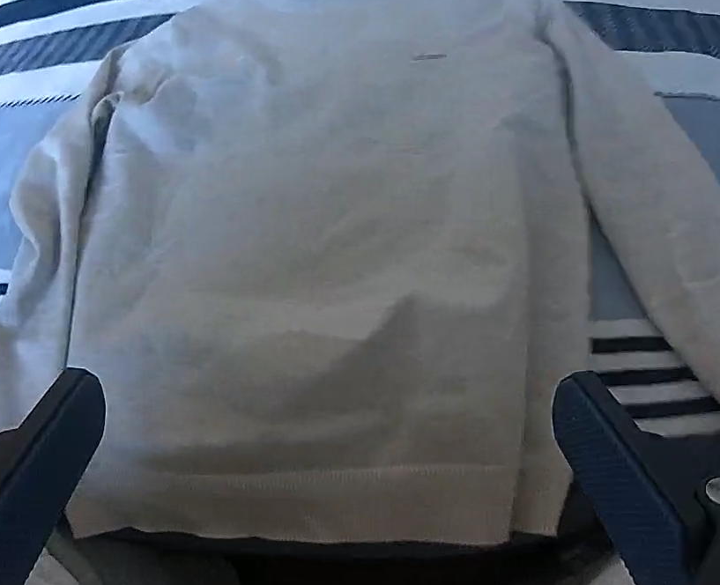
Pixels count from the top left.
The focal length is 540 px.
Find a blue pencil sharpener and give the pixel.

I can't see the blue pencil sharpener here.

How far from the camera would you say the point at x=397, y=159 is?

16.5 inches

